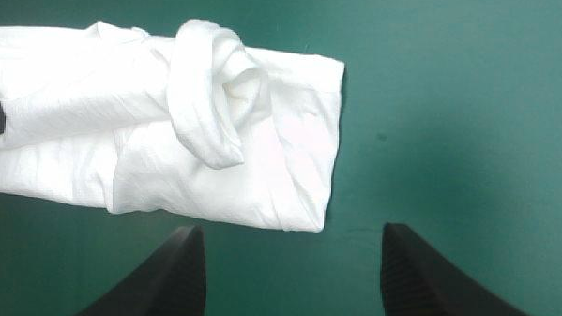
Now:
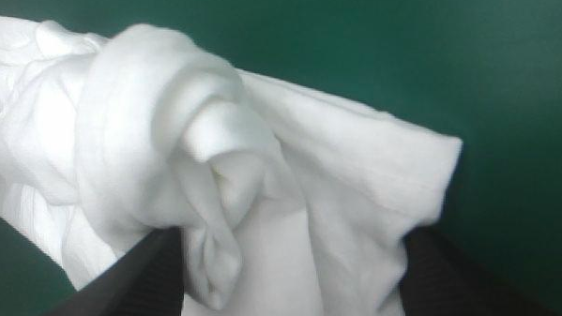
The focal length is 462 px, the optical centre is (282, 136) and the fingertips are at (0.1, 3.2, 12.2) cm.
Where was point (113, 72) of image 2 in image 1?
[189, 39]
